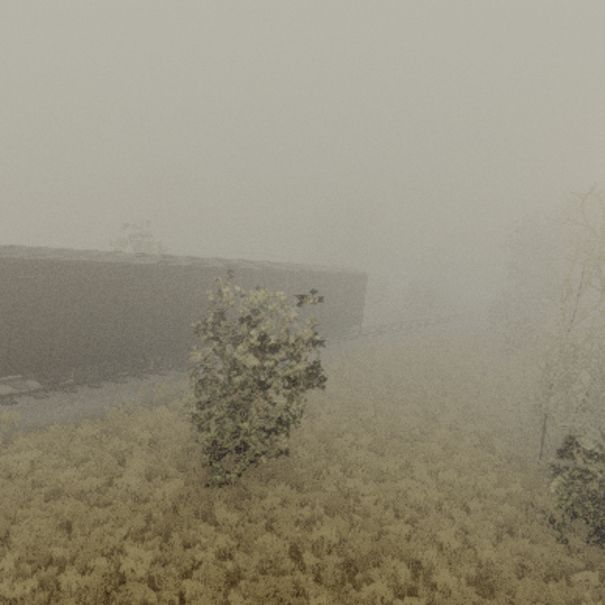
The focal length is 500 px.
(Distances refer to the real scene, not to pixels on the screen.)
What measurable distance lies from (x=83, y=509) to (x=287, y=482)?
546 cm

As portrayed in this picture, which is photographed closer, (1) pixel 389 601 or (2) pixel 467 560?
(1) pixel 389 601

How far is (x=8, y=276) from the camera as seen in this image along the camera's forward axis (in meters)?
15.3

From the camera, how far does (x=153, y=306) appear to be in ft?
65.4

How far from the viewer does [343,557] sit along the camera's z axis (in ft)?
36.5

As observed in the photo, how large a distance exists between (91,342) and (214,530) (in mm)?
9006

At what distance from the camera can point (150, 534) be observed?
1155cm

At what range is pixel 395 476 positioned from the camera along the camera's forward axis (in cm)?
1527

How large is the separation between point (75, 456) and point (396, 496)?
8.98m

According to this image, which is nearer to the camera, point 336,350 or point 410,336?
point 336,350

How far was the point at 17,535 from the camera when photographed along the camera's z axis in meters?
11.0

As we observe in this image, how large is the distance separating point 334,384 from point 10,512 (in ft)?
47.9

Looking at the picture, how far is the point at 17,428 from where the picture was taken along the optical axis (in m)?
15.6

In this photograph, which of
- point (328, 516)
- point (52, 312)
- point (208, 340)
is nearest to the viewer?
point (328, 516)

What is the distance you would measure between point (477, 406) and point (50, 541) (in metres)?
18.0

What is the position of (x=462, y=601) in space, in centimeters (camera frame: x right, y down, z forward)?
(306, 564, 996)

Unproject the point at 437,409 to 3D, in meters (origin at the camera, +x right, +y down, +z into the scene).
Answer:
(6.00, 4.66, 22.39)

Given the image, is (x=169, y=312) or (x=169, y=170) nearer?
(x=169, y=312)

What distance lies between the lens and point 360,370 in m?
27.7

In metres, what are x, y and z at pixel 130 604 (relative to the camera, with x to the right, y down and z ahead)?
(-3.10, 5.42, 9.66)

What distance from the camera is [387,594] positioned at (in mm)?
9924

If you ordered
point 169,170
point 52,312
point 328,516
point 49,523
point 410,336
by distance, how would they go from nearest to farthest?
1. point 49,523
2. point 328,516
3. point 52,312
4. point 410,336
5. point 169,170

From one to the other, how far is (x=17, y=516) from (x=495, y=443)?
14958 mm
